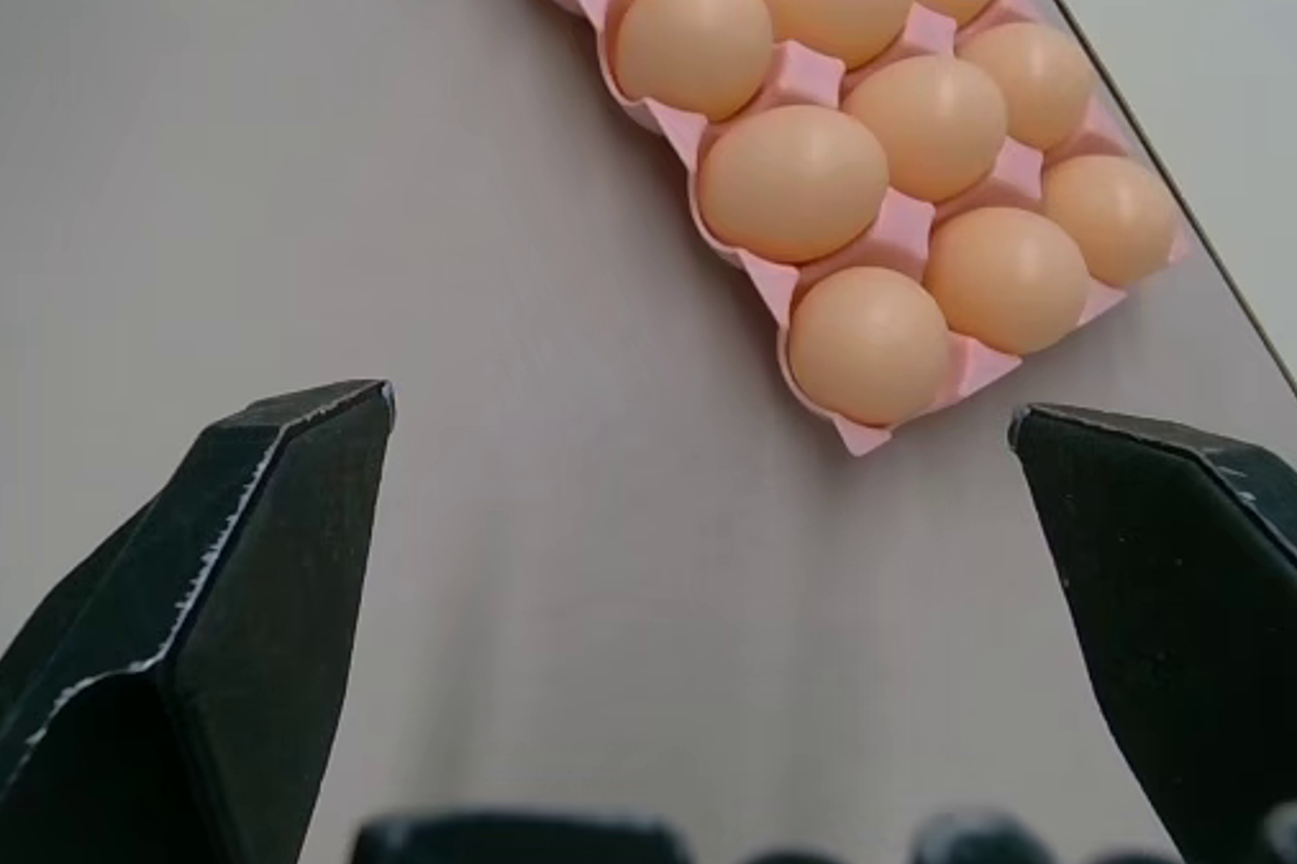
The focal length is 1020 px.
(1) With 12 o'clock as straight ahead, which is closer to the direction of the egg at pixel (x=1003, y=278) for a viewer at the camera looking where it looks: 9 o'clock or 3 o'clock?
Solution: 3 o'clock
(2) A puck slides from the egg at pixel (x=1003, y=278) horizontally toward the left border of the image. Will it go over the image's central vertical line?
Solution: yes
